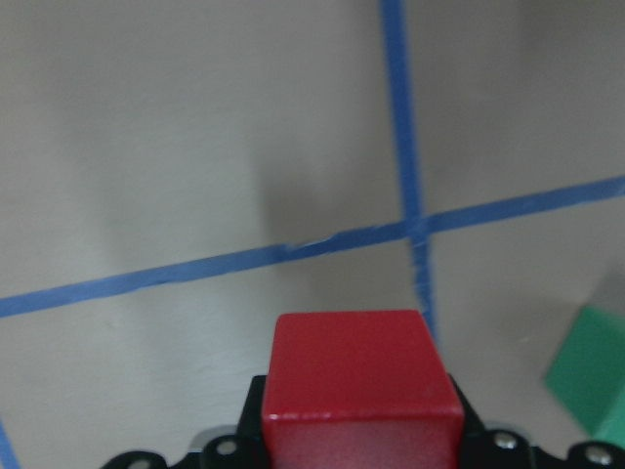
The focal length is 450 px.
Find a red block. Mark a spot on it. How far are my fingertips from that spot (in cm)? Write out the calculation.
Where the fingertips would meet: pixel (350, 398), depth ≈ 16.0 cm
Red block: pixel (361, 396), depth ≈ 11.8 cm
Forward = object depth - fingertip depth = 11.8 - 16.0 = -4.2 cm
Right of the fingertips ≈ 0.0 cm
Down from the fingertips ≈ -1.6 cm
Total distance = √(forward² + right² + down²) = √((-4.2)² + 0.0² + (-1.6)²) = 4.5 cm
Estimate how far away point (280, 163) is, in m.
0.213
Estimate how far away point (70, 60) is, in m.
0.197
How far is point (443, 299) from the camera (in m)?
0.236
